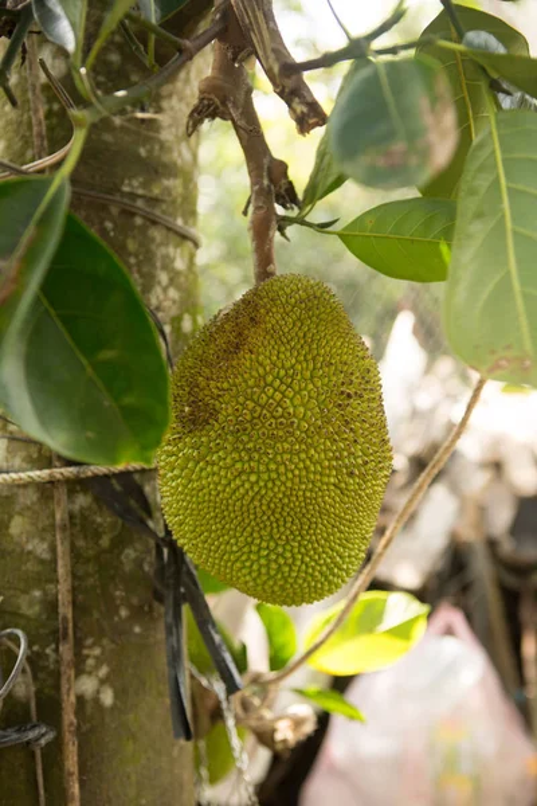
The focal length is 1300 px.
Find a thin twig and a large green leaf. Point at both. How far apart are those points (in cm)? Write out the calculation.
Thin twig: at (381, 542), depth ≈ 127.6 cm
Large green leaf: at (465, 85), depth ≈ 108.9 cm
Gap across the image ≈ 40.5 cm
Depth gap = 127.6 − 108.9 = 18.7 cm
Straight-line distance = √(gap across the image² + depth gap²) = √(40.5² + 18.7²) = 44.6 cm
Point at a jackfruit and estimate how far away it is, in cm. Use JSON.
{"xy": [277, 443], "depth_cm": 108.9}
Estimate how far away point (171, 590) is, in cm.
117.9
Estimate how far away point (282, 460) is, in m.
1.084
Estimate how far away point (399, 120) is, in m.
0.804
